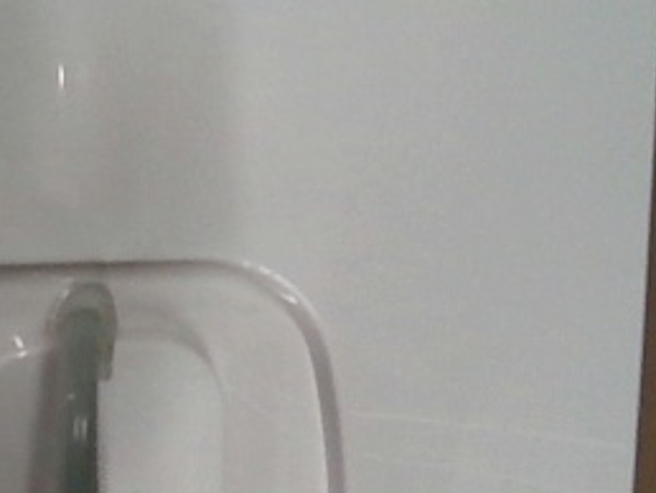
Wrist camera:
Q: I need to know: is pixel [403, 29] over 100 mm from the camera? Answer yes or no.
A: Yes
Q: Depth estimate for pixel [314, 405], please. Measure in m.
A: About 0.184 m
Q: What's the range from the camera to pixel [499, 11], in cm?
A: About 19.0 cm
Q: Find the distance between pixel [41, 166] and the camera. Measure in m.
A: About 0.161 m
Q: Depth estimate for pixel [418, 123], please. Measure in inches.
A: About 7.3 in
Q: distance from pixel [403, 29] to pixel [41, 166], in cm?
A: About 7.0 cm
